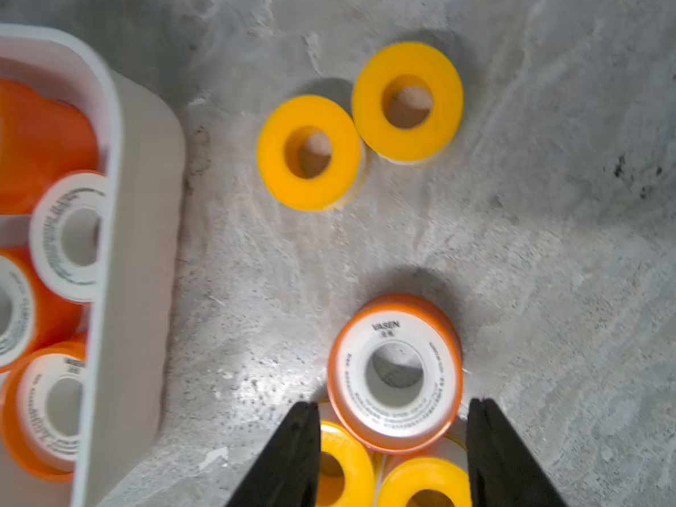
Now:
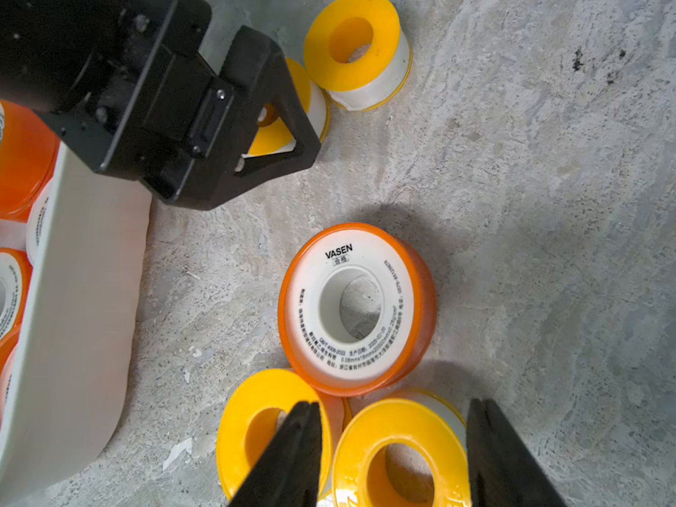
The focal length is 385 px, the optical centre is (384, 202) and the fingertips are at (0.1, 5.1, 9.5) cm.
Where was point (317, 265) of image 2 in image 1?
[364, 333]
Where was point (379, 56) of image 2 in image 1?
[437, 132]
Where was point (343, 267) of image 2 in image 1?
[389, 341]
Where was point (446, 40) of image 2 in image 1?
[499, 108]
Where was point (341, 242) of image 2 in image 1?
[388, 318]
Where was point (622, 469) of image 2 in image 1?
[587, 501]
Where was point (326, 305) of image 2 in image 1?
[368, 365]
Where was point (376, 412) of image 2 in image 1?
[414, 466]
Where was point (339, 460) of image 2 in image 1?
[381, 498]
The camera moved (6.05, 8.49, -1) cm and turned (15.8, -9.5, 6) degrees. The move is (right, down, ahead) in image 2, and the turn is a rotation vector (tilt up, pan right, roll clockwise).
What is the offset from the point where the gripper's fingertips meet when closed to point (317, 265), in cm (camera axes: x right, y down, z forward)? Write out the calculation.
In image 1: (364, 333)
Lens distortion: small
With the camera's turn undone = (364, 333) rotated by (-15.8, 9.5, -6) degrees = (452, 467)
Shift in y = 467 − 265 = 202 px
Pixels from centre = 467 − 202 = 265 px
Depth = (focal length × move down − pixels from centre × move ahead) / shift = (385 × 8.49 − 265 × (-1)) / 202 = (3268.65 − (-265)) / 202 = 3533.65 / 202 = 17.5 cm
Right of the camera ≈ -3.1 cm
Down from the camera ≈ 2.6 cm
Offset = (right, down, depth) − fingertips = (-3.1, 2.6, 17.5) − (0.1, 5.1, 9.5) = (-3.2, -2.5, 8.0) cm
Between the fingers? no
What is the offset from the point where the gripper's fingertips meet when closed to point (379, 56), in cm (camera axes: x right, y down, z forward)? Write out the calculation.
In image 1: (437, 132)
Lens distortion: small
With the camera's turn undone = (437, 132) rotated by (-15.8, 9.5, -6) degrees = (501, 230)
Shift in y = 230 − 56 = 174 px
Pixels from centre = 230 − 202 = 28 px
Depth = (focal length × move down − pixels from centre × move ahead) / shift = (385 × 8.49 − 28 × (-1)) / 174 = (3268.65 − (-28)) / 174 = 3296.65 / 174 = 18.9 cm
Right of the camera ≈ -0.3 cm
Down from the camera ≈ -6.7 cm
Offset = (right, down, depth) − fingertips = (-0.3, -6.7, 18.9) − (0.1, 5.1, 9.5) = (-0.4, -11.8, 9.4) cm
Between the fingers? no
